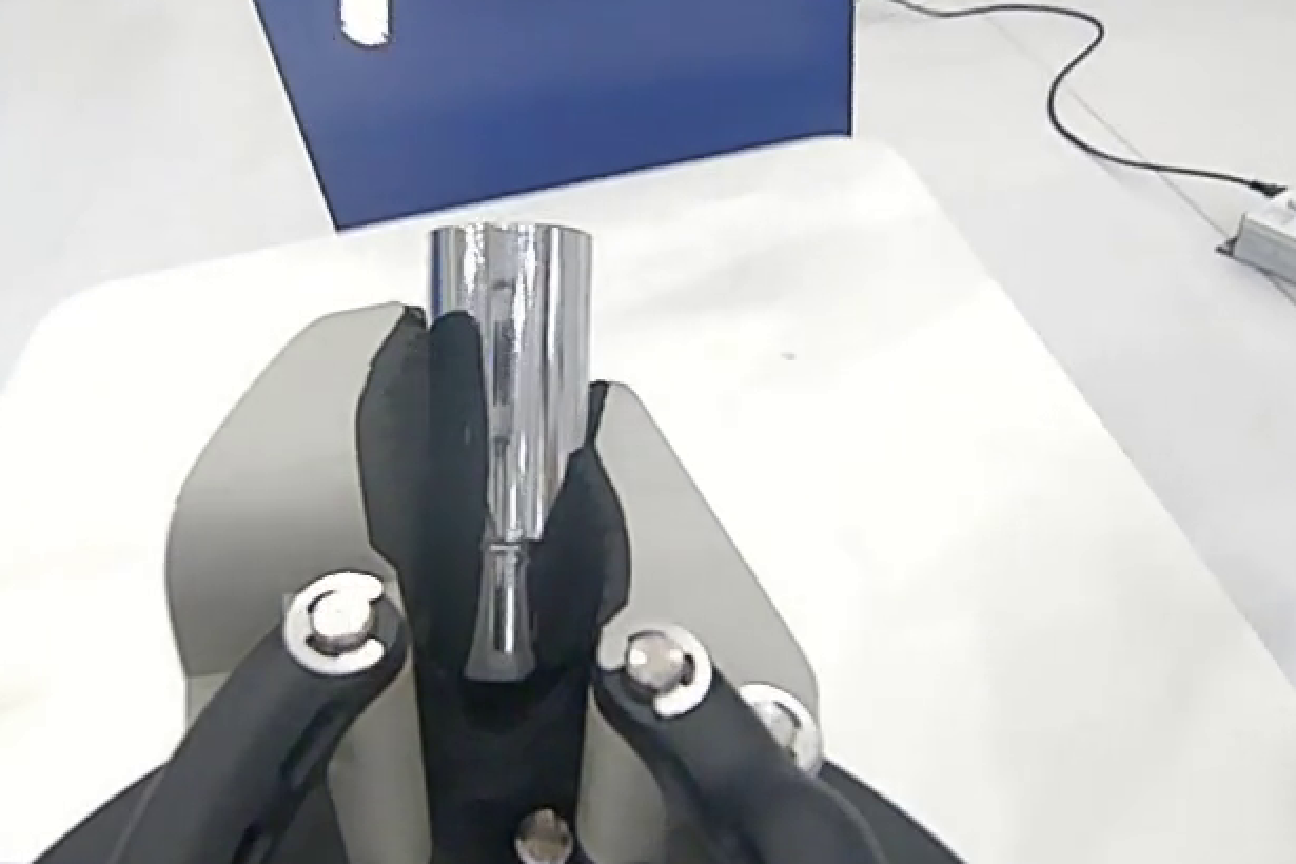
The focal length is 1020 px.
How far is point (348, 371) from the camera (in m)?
0.11
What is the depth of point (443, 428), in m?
0.11
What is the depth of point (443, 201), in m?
0.78
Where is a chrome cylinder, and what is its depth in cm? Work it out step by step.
Location: (511, 336)
Edges: (511, 220), (511, 677)
Size in the image = 677 - 220 = 457 px
Actual size ≈ 5.0 cm
Distance = focal length × actual size / size in the image = 1020 × 5.0 / 457 = 11.2 cm
